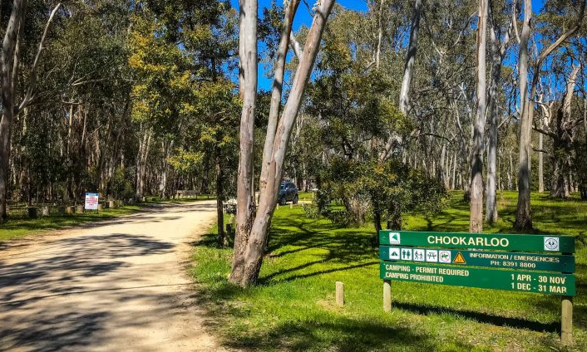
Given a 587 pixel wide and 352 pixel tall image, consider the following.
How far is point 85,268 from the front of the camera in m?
9.28

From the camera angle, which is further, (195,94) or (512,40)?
(512,40)

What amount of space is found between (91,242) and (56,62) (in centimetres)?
1879

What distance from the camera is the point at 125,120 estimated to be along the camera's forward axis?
36330 millimetres

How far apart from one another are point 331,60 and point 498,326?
31.9ft

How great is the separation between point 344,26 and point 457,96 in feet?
45.8

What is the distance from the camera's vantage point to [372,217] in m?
14.6

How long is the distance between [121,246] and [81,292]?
18.6ft

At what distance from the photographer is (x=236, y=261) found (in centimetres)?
812

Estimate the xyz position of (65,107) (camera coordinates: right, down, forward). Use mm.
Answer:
(-21033, -6320, 38592)

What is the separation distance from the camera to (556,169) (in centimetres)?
3708

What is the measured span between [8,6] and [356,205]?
19.7 m

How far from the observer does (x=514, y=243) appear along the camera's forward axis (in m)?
5.68

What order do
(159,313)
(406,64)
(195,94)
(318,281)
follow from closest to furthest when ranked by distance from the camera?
(159,313), (318,281), (195,94), (406,64)

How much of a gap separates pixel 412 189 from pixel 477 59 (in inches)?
207

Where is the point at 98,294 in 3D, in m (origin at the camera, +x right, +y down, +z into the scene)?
(-3.35, 2.03, 7.18)

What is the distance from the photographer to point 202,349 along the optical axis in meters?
4.93

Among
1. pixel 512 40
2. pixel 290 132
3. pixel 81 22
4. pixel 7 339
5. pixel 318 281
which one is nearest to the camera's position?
pixel 7 339

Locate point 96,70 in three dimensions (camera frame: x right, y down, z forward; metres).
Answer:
(-11.09, -5.91, 23.55)

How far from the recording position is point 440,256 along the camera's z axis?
247 inches

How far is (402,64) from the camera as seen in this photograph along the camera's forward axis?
36.9 m

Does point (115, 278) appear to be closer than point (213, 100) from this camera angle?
Yes

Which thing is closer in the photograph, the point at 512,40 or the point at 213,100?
the point at 213,100
